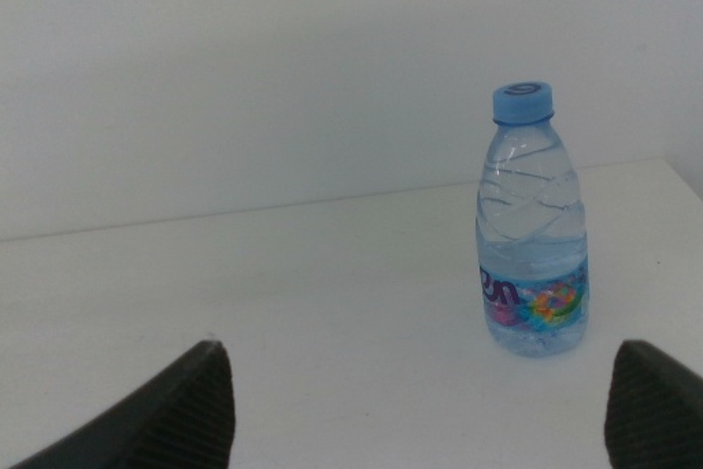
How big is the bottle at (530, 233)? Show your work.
Actual size ~ 16.0 cm
Edges: (519, 84), (540, 355)
Size in pixels = sqrt((540 - 519)**2 + (355 - 84)**2) = 272 px
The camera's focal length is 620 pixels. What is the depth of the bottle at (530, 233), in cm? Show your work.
Depth = focal length * actual size / size in pixels = 620 * 16.0 / 272 = 36.5 cm
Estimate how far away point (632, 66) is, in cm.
56.4
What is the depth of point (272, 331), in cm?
44.7
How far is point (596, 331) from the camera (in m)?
0.393
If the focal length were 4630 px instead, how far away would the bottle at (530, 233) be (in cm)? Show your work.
Depth = focal length * actual size / size in pixels = 4630 * 16.0 / 272 = 272.4 cm
